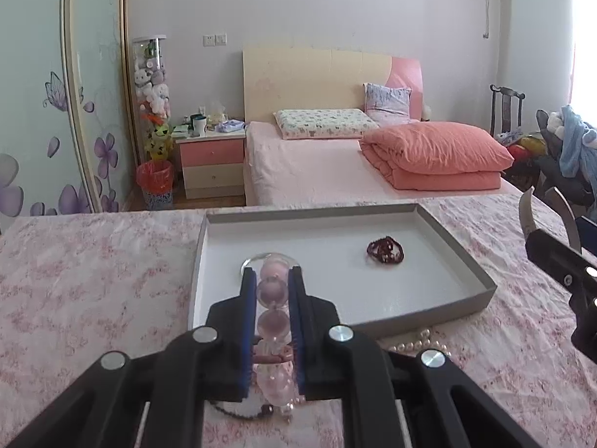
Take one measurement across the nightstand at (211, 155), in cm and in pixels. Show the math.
True size ≈ 46.8 cm
Opposite edges: (210, 131), (215, 197)
Size in pixels = √((215 - 210)² + (197 - 131)²) = 66 px
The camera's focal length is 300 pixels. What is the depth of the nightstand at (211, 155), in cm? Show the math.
Distance = focal length · true size / size in pixels = 300 · 46.8 / 66 = 212.7 cm
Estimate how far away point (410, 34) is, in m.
2.08
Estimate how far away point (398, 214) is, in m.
0.44
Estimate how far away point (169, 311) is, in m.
0.29
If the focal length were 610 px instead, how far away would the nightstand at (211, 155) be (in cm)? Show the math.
Distance = focal length · true size / size in pixels = 610 · 46.8 / 66 = 432.5 cm
